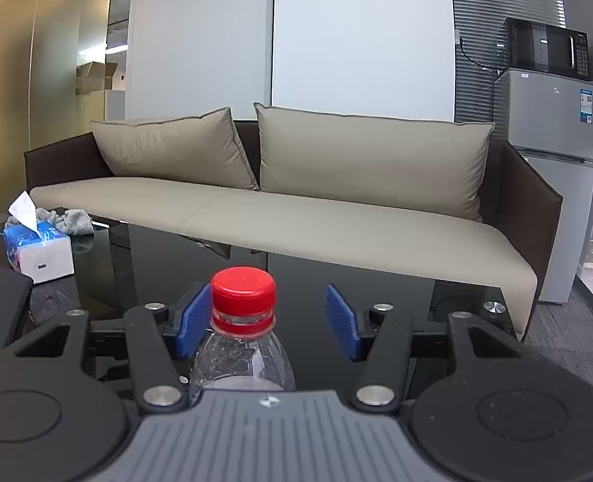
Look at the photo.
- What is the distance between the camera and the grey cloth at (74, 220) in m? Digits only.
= 0.79
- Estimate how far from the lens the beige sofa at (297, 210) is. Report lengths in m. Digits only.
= 1.29
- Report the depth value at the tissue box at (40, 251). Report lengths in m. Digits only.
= 0.52
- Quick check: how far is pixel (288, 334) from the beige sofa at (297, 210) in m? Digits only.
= 0.83
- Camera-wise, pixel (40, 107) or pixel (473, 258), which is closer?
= pixel (473, 258)
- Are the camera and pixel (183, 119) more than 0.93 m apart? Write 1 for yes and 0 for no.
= 1
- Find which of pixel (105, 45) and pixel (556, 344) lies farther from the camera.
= pixel (105, 45)
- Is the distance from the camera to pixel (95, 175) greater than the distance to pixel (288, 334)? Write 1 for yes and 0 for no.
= 1
